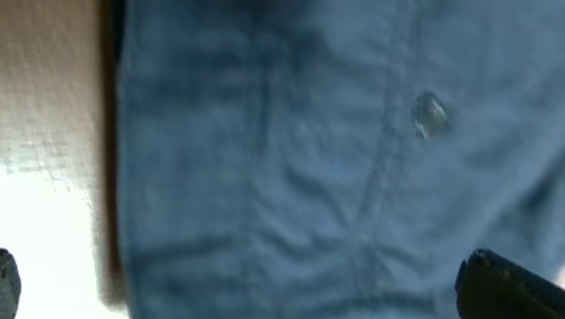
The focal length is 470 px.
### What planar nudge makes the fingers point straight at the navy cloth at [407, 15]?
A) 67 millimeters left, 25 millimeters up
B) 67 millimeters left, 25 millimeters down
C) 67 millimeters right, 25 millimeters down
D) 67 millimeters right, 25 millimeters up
D

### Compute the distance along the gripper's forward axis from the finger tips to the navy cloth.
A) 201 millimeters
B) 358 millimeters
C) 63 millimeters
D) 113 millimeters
D

